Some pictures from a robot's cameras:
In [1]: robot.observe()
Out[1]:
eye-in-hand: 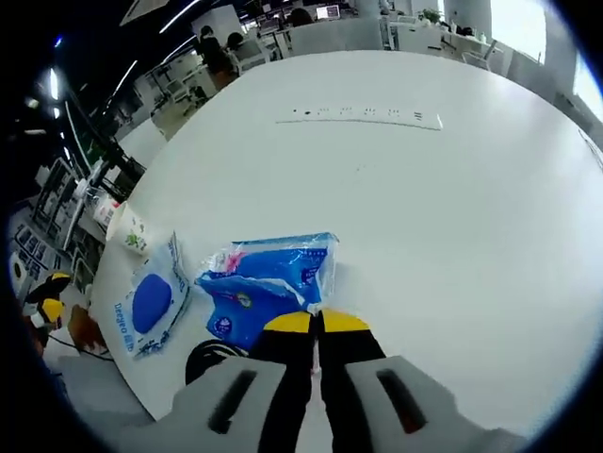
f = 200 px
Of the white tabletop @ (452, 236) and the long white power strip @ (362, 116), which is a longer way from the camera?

The long white power strip

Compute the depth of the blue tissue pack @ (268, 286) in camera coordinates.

4.9in

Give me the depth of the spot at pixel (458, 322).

4.7in

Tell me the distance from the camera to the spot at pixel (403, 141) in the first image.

9.5in

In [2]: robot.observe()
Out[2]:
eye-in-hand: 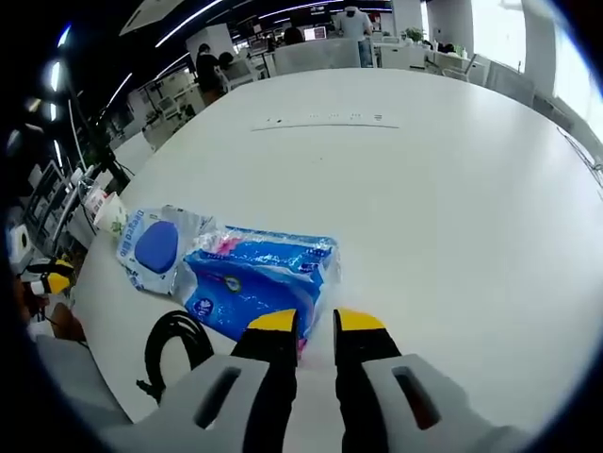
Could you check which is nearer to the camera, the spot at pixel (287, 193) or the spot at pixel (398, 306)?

The spot at pixel (398, 306)

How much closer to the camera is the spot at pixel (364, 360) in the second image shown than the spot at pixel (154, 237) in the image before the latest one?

8.0in

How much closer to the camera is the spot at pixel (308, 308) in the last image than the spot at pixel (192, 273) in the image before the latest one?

3.2in

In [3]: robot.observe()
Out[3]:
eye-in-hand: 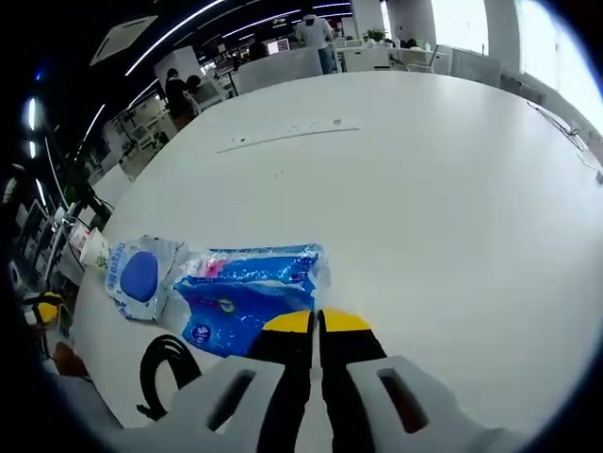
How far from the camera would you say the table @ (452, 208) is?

6.8in

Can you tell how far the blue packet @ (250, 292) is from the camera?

5.4in

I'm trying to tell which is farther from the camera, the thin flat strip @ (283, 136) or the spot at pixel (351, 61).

The spot at pixel (351, 61)

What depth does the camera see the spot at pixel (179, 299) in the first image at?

7.3in

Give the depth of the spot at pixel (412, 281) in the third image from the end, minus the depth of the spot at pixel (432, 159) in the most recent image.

-2.9in

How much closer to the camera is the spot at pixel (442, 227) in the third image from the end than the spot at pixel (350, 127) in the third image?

5.8in

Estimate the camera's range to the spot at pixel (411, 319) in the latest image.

4.8in

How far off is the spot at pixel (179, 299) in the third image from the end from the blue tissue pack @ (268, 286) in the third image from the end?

5.9in

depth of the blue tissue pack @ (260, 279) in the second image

5.8in

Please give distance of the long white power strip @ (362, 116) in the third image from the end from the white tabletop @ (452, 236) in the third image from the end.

9.2in

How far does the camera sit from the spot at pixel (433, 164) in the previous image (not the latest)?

8.7in

